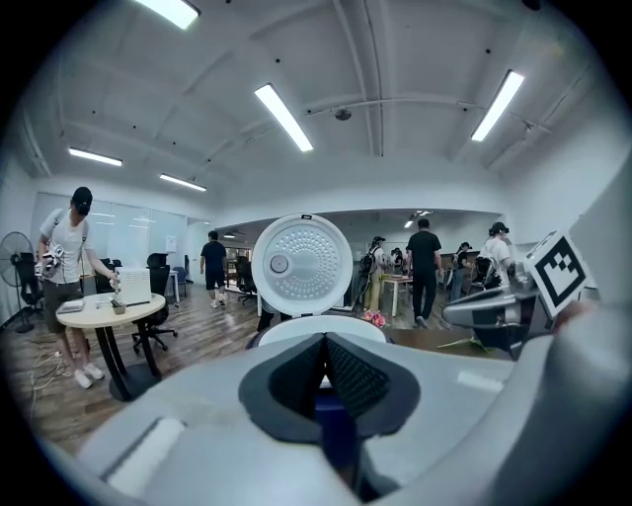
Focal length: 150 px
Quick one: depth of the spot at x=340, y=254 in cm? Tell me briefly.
Roughly 42 centimeters.
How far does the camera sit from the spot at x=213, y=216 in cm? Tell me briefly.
I'd estimate 448 centimeters.
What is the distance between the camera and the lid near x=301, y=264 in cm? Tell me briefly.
38 centimeters.
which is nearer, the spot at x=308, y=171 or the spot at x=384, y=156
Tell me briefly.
That's the spot at x=384, y=156.
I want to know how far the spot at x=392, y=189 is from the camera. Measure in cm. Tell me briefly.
The camera is 268 centimeters from the spot at x=392, y=189.
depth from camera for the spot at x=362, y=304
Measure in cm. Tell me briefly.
327 centimeters from the camera.
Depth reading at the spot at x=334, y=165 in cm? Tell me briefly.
I'd say 306 centimeters.
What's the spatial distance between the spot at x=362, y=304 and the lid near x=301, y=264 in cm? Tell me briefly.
About 324 centimeters, straight-line.
